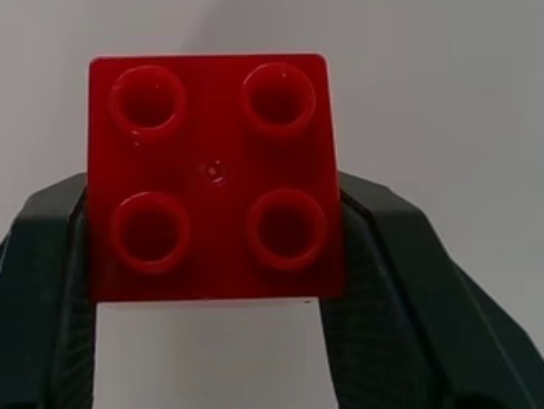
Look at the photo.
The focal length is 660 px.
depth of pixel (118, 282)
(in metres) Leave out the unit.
0.079

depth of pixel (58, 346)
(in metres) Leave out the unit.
0.061

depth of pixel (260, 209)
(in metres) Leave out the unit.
0.079

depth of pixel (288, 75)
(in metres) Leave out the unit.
0.082

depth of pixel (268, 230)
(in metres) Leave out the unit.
0.081

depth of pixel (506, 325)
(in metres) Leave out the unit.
0.069

